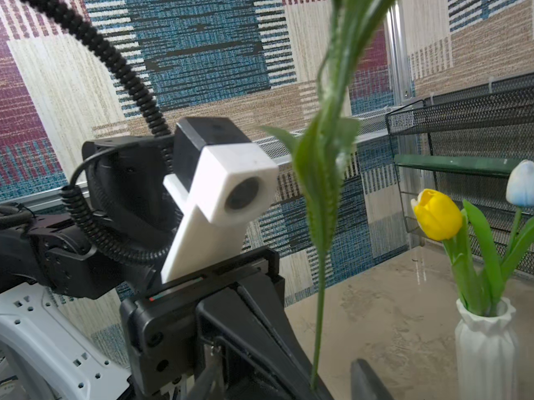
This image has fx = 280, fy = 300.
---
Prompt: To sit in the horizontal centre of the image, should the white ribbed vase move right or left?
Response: left

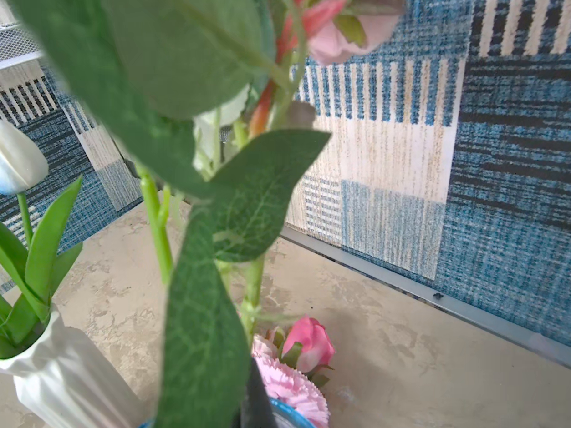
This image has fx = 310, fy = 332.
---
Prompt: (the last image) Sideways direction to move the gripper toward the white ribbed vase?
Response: left

